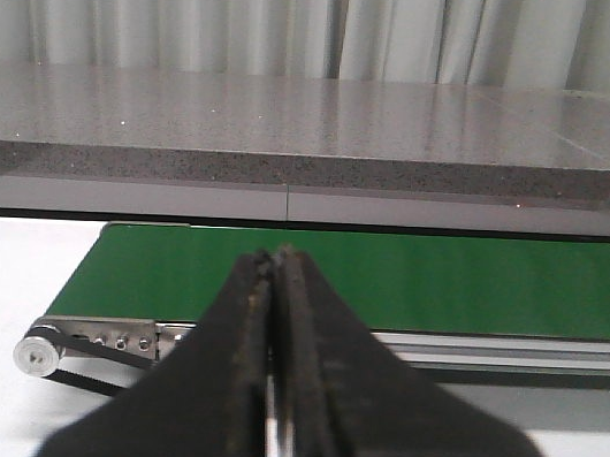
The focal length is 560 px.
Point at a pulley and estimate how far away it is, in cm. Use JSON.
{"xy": [38, 353], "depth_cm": 34.5}
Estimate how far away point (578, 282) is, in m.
0.44
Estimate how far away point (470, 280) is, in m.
0.43
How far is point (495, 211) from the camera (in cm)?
67.7
